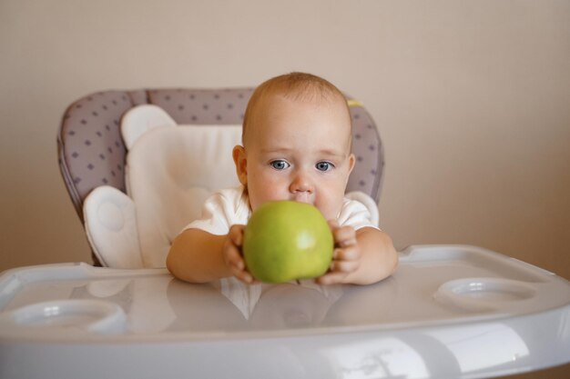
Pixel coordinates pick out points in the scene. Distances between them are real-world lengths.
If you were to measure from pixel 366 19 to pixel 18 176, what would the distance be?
1.09 m

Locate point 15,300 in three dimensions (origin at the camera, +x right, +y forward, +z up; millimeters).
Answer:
(-347, 747, -143)

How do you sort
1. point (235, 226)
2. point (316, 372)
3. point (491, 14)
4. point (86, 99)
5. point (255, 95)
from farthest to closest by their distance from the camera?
point (491, 14) > point (86, 99) > point (255, 95) > point (235, 226) > point (316, 372)

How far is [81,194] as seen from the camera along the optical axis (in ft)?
3.40

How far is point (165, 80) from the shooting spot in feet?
5.44

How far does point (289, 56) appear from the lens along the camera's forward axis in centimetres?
165

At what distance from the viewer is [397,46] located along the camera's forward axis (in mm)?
1630

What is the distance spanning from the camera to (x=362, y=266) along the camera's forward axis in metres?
0.77

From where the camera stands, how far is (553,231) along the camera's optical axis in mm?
1613

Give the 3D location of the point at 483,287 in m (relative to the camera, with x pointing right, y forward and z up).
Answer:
(0.26, 0.76, -0.13)

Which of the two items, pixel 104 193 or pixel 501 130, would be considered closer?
pixel 104 193

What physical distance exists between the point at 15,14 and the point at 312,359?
1.47 m

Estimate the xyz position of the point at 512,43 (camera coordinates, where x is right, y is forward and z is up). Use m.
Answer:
(0.62, 1.60, 0.40)

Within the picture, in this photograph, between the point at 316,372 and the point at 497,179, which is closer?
the point at 316,372

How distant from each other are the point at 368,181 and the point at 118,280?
1.80 ft

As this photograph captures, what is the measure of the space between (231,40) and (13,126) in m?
0.67

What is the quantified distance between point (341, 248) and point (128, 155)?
25.1 inches

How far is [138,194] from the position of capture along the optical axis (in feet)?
3.72

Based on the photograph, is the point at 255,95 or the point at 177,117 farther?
the point at 177,117

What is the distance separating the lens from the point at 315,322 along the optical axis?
24.4 inches

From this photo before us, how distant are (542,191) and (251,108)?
3.37ft

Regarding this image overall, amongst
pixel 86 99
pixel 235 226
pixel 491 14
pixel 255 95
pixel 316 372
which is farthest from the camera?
pixel 491 14

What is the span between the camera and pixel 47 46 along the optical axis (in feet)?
5.35
